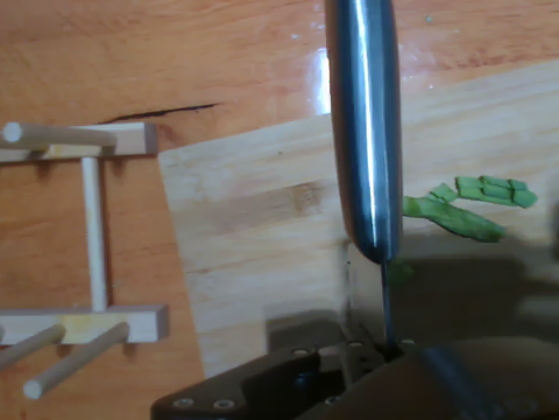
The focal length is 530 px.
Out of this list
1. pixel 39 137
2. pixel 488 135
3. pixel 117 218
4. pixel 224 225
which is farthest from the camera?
pixel 117 218

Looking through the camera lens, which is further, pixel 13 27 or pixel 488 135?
pixel 13 27

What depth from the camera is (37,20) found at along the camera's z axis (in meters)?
0.34

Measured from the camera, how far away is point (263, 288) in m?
0.31

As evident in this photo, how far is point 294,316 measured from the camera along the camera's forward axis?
0.31 meters

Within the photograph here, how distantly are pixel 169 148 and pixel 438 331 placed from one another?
0.19m

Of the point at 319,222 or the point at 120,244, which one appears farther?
the point at 120,244

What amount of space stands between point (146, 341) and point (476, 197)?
0.689ft

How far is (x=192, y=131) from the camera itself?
1.072 feet

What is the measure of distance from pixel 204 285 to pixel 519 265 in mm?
179

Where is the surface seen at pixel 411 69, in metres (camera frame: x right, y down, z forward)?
(0.076, -0.081, 0.306)

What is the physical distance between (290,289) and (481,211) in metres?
0.12

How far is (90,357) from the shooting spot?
27.4cm

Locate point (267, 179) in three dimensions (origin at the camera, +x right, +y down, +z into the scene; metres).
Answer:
(-0.007, -0.018, 0.306)

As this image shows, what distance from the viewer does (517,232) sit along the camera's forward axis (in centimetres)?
29.0

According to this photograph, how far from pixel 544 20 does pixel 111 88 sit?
0.843ft

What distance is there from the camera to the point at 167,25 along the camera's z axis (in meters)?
0.32

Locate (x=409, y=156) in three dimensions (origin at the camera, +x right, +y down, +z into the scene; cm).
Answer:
(7.2, -3.0, 29.5)

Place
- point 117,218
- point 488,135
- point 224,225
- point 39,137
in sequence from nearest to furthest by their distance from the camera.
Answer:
1. point 39,137
2. point 488,135
3. point 224,225
4. point 117,218

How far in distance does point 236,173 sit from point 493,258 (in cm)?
15.1

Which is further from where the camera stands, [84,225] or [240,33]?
[84,225]

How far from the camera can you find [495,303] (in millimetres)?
293

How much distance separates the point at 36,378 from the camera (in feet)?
0.76
